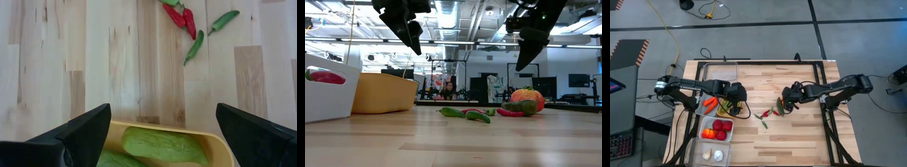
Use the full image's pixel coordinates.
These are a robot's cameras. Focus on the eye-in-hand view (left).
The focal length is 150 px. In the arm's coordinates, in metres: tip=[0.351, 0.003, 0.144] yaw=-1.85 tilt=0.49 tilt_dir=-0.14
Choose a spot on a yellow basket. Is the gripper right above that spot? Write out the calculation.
Yellow basket: at (204, 139)
Spot straight below the gripper: (162, 107)
Offset right in the picture ≈ 0.060 m
Offset up in the picture ≈ -0.046 m
Picture right, in the arm's axes = (cos(yaw), sin(yaw)) = (cos(-1.85), sin(-1.85)) = (-0.276, -0.961)
Picture up, in the arm's axes = (-sin(yaw), cos(yaw)) = (0.961, -0.276)
Move = offset right × picture right + offset up × picture up = 0.060 × (-0.276, -0.961) + (-0.046) × (0.961, -0.276) = (-0.061, -0.045) m
Goal = tip + move = (0.351, 0.003) + (-0.061, -0.045) = (0.290, -0.042) m
Distance to move = √((-0.061)² + (-0.045)²) = 0.076 m
Lined up (within 0.02 m)? 0.076 ≥ 0.02, so no
